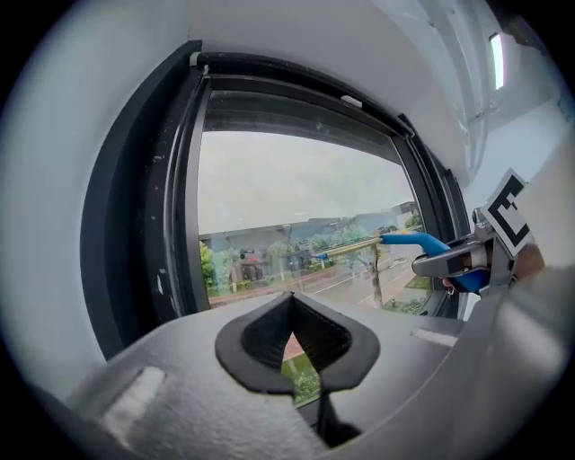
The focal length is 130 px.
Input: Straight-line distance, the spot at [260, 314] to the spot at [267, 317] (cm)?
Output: Approximately 0.6 centimeters.
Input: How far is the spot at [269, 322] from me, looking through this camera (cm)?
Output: Approximately 7.4 centimeters.
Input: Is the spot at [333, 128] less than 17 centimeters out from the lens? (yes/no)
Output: No.
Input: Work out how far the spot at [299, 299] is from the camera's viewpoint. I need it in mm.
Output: Approximately 91 millimeters.
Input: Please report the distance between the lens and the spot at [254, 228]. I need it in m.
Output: Approximately 0.237 meters.
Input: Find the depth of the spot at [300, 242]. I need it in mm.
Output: Approximately 258 millimeters.
